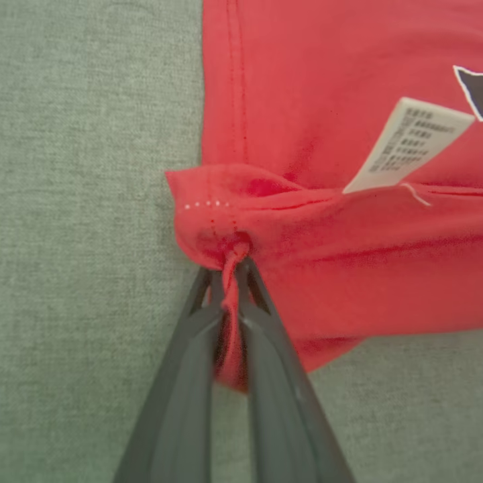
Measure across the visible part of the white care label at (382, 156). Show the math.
Physical size ≈ 3.8 cm
Edge pixels: (343, 190), (443, 106)
Size in pixels = √((443 − 343)² + (190 − 106)²) = 131 px
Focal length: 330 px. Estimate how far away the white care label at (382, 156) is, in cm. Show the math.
Distance from the camera = focal length × physical size / size in pixels = 330 × 3.8 / 131 = 9.6 cm
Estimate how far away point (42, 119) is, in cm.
11.2
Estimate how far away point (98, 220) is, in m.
0.105
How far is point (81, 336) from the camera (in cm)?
9.5
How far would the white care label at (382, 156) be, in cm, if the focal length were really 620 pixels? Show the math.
Distance from the camera = focal length × physical size / size in pixels = 620 × 3.8 / 131 = 18.0 cm
